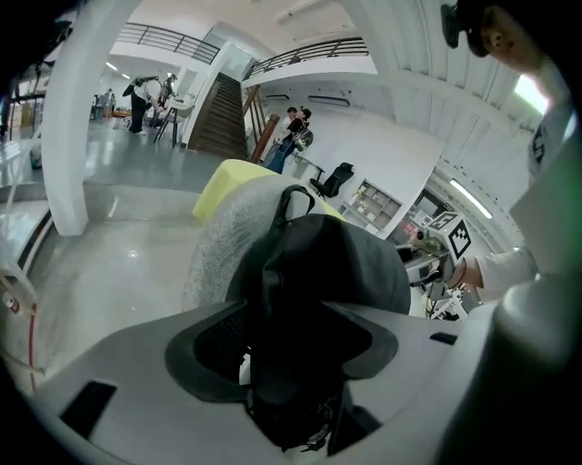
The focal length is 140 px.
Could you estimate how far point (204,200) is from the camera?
~0.42m.
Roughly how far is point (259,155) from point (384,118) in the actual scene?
~2.92m.
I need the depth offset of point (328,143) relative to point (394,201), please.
~0.83m.
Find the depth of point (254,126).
~3.07m.
